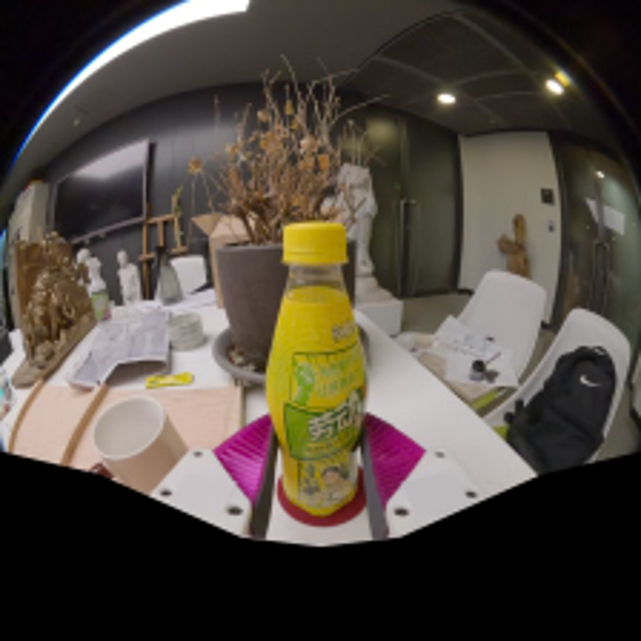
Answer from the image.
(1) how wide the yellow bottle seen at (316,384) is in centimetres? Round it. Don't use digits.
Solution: five centimetres
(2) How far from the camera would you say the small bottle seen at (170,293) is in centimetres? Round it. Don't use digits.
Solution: seventy-six centimetres
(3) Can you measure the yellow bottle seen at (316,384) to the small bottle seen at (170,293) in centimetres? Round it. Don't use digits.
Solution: eighty-four centimetres
